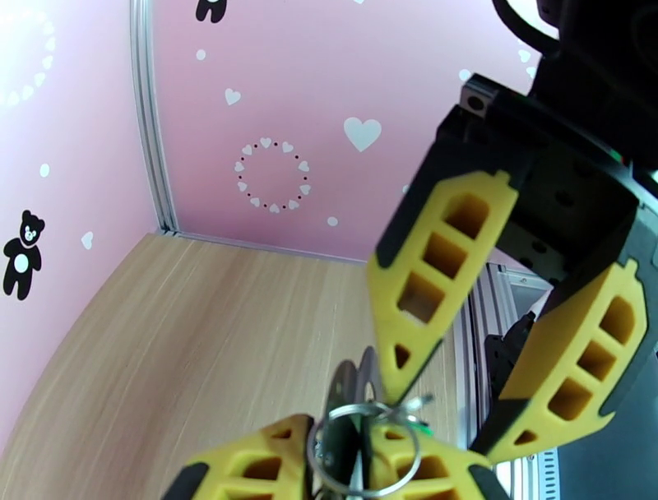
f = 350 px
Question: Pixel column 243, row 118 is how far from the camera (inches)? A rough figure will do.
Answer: The range from the camera to pixel column 243, row 118 is 25 inches.

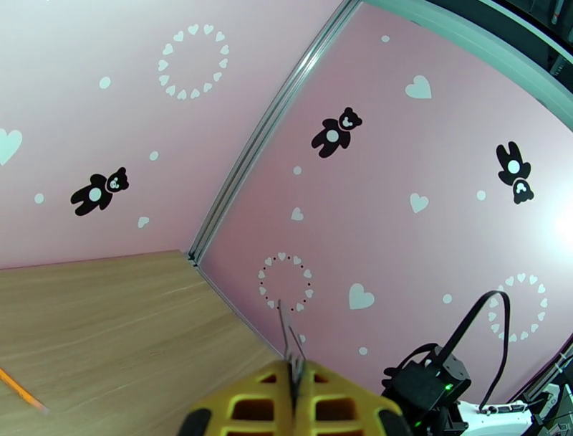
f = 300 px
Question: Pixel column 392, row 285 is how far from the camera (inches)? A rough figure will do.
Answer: The range from the camera to pixel column 392, row 285 is 27 inches.

